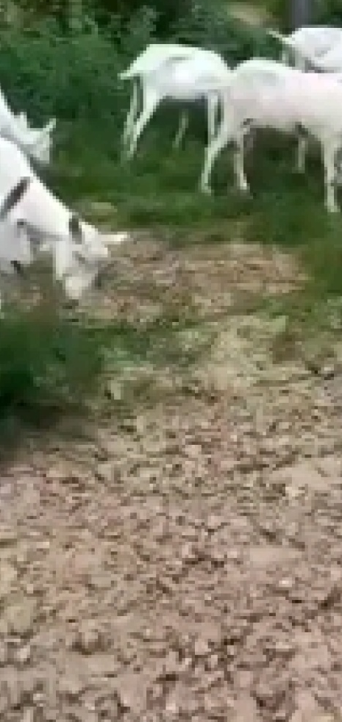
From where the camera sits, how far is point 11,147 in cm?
621

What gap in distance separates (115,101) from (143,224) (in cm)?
296

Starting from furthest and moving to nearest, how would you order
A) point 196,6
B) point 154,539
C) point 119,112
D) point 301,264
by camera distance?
point 196,6 > point 119,112 > point 301,264 > point 154,539

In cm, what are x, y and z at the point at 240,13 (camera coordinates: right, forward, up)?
(111, 1866, 551)

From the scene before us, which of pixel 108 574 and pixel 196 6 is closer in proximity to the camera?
pixel 108 574

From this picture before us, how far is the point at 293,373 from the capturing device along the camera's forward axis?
17.8ft

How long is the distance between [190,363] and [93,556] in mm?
1623

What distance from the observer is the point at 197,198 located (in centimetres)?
805

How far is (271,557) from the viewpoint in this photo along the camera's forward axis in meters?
4.03

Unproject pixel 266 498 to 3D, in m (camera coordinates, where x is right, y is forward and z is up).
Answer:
(0.35, 4.42, -0.51)

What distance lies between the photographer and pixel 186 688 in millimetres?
3430

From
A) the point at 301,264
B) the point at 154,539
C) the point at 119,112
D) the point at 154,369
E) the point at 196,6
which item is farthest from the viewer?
the point at 196,6

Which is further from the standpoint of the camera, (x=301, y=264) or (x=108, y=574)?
(x=301, y=264)

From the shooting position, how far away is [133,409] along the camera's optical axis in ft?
16.4

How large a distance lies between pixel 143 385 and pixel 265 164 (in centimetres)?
434

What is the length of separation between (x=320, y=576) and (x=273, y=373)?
1626 mm

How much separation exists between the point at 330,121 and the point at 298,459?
11.8 ft

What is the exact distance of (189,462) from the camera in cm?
465

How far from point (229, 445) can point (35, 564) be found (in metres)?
1.12

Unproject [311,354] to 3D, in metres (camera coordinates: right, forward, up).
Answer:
(0.66, 5.61, 0.03)

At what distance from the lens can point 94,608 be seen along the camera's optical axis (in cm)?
376

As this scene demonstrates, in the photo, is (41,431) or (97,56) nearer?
(41,431)

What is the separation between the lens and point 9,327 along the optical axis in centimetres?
484
